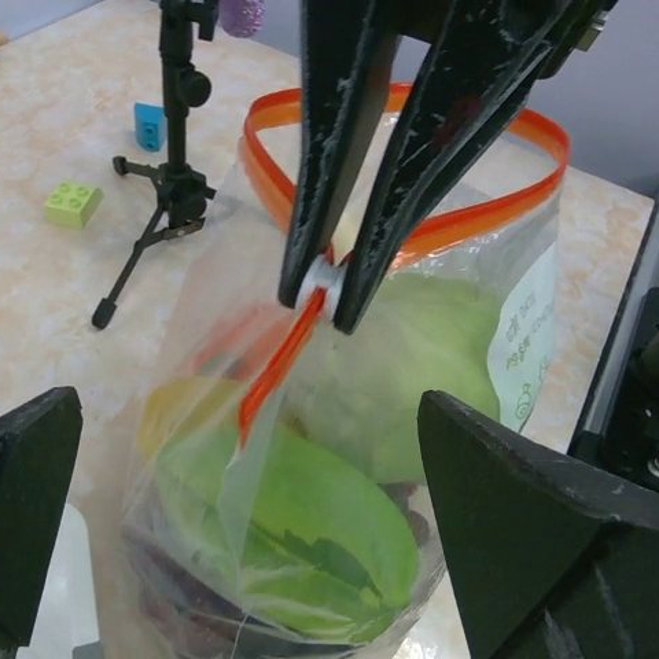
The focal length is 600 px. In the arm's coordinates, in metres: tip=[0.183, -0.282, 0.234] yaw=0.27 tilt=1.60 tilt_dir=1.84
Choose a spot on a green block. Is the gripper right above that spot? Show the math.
Green block: pixel (73, 205)
Going straight down, the gripper lands at: (218, 640)
Offset right in the image ≈ -0.131 m
Offset up in the image ≈ 0.318 m
Image right, in the arm's axes = (cos(yaw), sin(yaw)) = (cos(0.27), sin(0.27)) = (0.964, 0.267)
Image up, in the arm's axes = (-sin(yaw), cos(yaw)) = (-0.267, 0.964)
Move = offset right × image right + offset up × image up = -0.131 × (0.964, 0.267) + 0.318 × (-0.267, 0.964) = (-0.211, 0.272) m
New position = tip + move = (0.183, -0.282) + (-0.211, 0.272) = (-0.028, -0.010) m
Distance to move = √((-0.211)² + 0.272²) = 0.344 m
Lined up (within 0.02 m)? 0.344 ≥ 0.02, so no
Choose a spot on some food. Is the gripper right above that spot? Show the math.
Food: pixel (298, 530)
Going straight down, the gripper lands at: (218, 640)
Offset right in the image ≈ 0.021 m
Offset up in the image ≈ -0.006 m, after correcting for the viewing angle (in raw pixels, the point is above the landing spot)
Image right, in the arm's axes = (cos(yaw), sin(yaw)) = (cos(0.27), sin(0.27)) = (0.964, 0.267)
Image up, in the arm's axes = (-sin(yaw), cos(yaw)) = (-0.267, 0.964)
Move = offset right × image right + offset up × image up = 0.021 × (0.964, 0.267) + (-0.006) × (-0.267, 0.964) = (0.022, 0.000) m
New position = tip + move = (0.183, -0.282) + (0.022, 0.000) = (0.205, -0.282) m
Distance to move = √(0.022² + 0.000²) = 0.022 m
Lined up (within 0.02 m)? 0.022 ≥ 0.02, so no
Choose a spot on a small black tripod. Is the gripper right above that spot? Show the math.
Small black tripod: pixel (169, 206)
Going straight down, the gripper lands at: (218, 640)
Offset right in the image ≈ -0.048 m
Offset up in the image ≈ 0.285 m
Image right, in the arm's axes = (cos(yaw), sin(yaw)) = (cos(0.27), sin(0.27)) = (0.964, 0.267)
Image up, in the arm's axes = (-sin(yaw), cos(yaw)) = (-0.267, 0.964)
Move = offset right × image right + offset up × image up = -0.048 × (0.964, 0.267) + 0.285 × (-0.267, 0.964) = (-0.122, 0.262) m
New position = tip + move = (0.183, -0.282) + (-0.122, 0.262) = (0.061, -0.020) m
Distance to move = √((-0.122)² + 0.262²) = 0.289 m
Lined up (within 0.02 m)? 0.289 ≥ 0.02, so no
